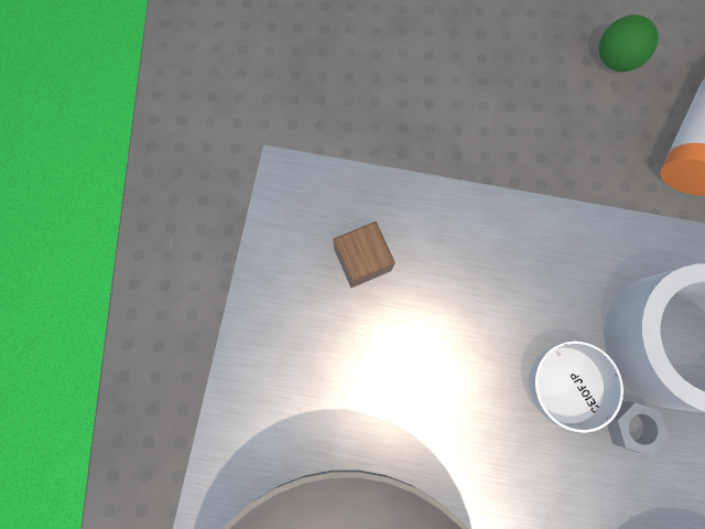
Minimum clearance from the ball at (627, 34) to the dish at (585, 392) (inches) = 9.1
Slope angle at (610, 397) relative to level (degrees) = 83
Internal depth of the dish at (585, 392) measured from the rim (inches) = 0.7
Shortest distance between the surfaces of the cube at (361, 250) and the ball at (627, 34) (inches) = 9.5
